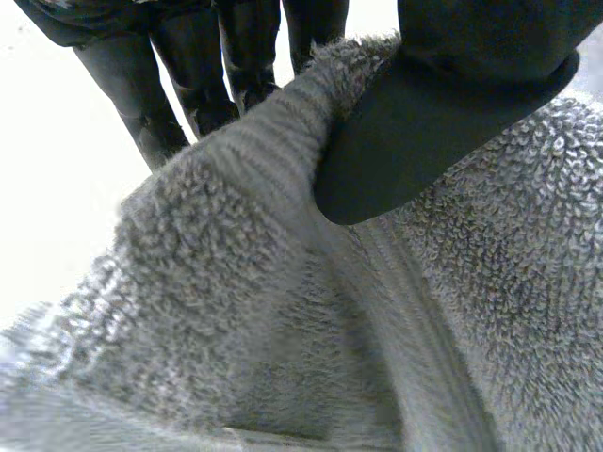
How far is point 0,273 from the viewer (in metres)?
0.588

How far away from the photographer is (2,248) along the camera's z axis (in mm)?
590

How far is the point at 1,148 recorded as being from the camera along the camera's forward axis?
0.599 meters

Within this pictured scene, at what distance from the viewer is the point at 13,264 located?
58.8cm
